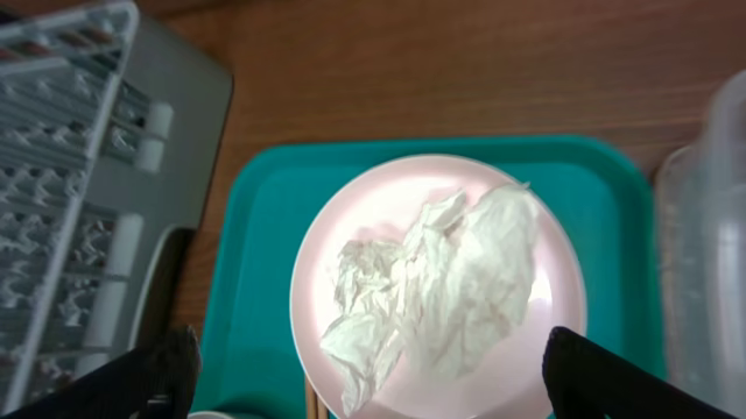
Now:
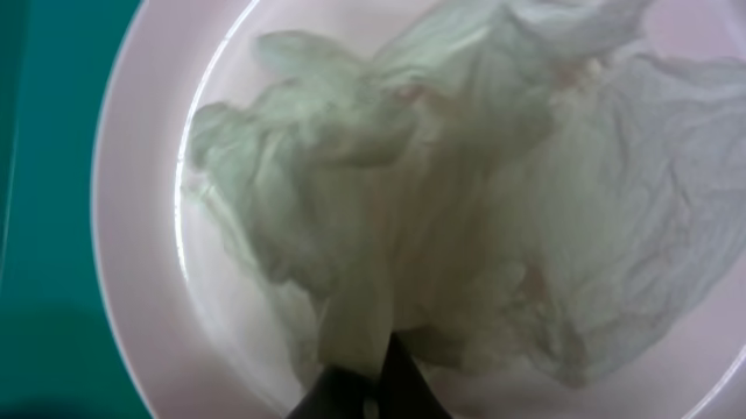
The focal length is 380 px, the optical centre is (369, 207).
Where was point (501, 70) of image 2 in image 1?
[444, 249]
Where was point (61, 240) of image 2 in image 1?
[263, 320]
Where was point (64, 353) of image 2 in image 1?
[262, 373]
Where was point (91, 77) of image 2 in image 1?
[279, 248]
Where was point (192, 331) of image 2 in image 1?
[324, 357]
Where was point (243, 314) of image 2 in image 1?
[344, 351]
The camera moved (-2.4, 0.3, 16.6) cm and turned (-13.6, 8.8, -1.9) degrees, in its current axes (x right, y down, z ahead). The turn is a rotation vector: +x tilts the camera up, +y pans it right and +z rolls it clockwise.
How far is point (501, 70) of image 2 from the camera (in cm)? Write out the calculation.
In image 1: (444, 249)
Lens distortion: small
With the camera's turn undone = (444, 249) rotated by (13.6, -8.8, 1.9) degrees = (385, 160)
Parallax in x = 385 − 501 = -116 px
Pixels from centre = 385 − 369 = 16 px
Depth = (focal length × move right − pixels from centre × move ahead) ÷ parallax = (380 × (-2.4) − 16 × 16.6) ÷ (-116) = (-912 − 265.6) ÷ (-116) = -1177.6 ÷ (-116) = 10.2 cm
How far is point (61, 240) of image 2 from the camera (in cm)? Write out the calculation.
In image 1: (263, 320)
Lens distortion: small
With the camera's turn undone = (263, 320) rotated by (13.6, -8.8, 1.9) degrees = (200, 226)
Parallax in x = 200 − 61 = 139 px
Pixels from centre = 200 − 369 = -169 px
Depth = (focal length × move right − pixels from centre × move ahead) ÷ parallax = (380 × (-2.4) − (-169) × 16.6) ÷ 139 = (-912 − (-2805.4)) ÷ 139 = 1893.4 ÷ 139 = 13.6 cm
